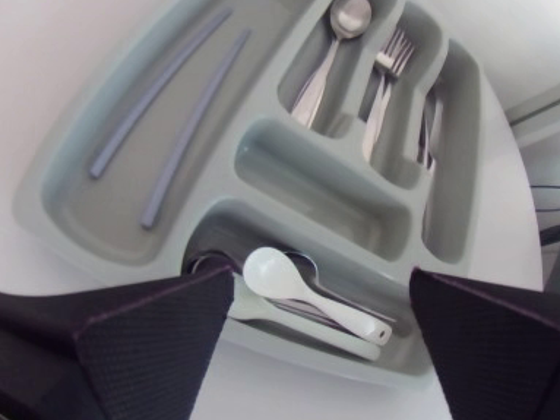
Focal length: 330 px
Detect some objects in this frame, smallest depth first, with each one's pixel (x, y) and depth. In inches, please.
- gray chopstick: [106, 154], 6.5 in
- gray chopstick: [148, 218], 6.6 in
- white plastic spoon: [246, 305], 6.7 in
- white plastic spoon: [271, 274], 7.2 in
- silver metal fork: [395, 54], 13.0 in

